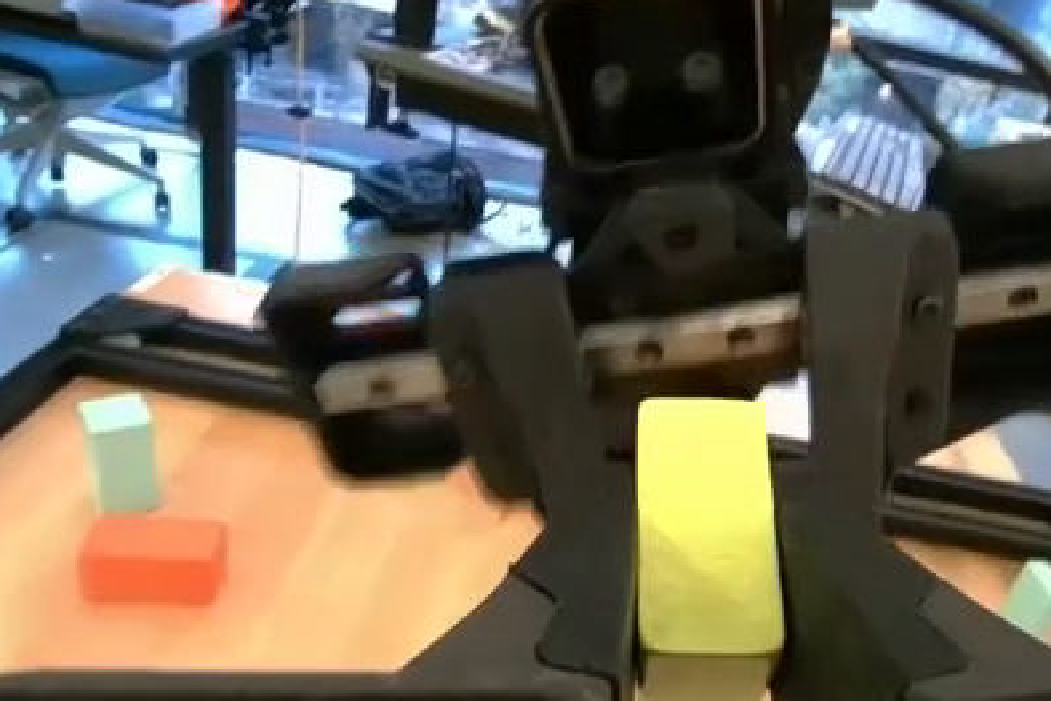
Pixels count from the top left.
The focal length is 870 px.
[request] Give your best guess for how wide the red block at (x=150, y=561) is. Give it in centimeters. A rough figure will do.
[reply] That'd be about 4 cm.
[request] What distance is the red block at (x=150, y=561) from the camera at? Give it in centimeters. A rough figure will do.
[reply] 42 cm from the camera.
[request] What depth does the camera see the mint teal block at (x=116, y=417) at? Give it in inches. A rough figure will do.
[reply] It's roughly 18 in from the lens.
